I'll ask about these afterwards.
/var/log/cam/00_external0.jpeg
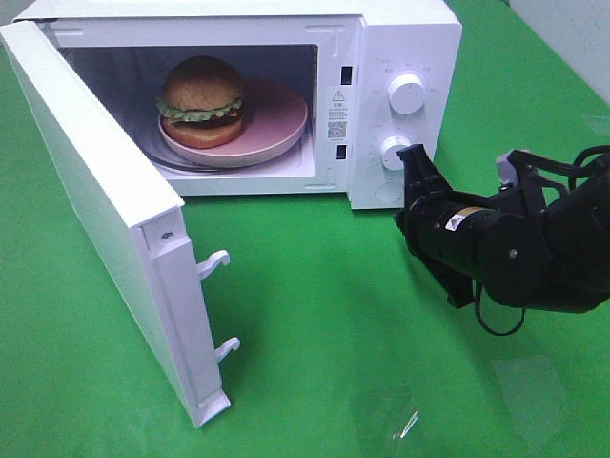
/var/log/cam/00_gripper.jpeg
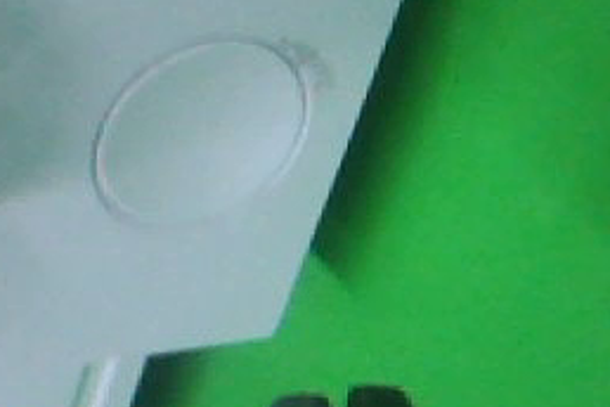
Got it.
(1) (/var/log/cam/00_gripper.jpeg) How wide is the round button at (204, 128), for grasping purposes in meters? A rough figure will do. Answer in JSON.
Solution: {"estimate_m": 0.03}
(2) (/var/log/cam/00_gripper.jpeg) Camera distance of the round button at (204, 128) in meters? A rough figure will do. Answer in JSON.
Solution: {"estimate_m": 0.17}
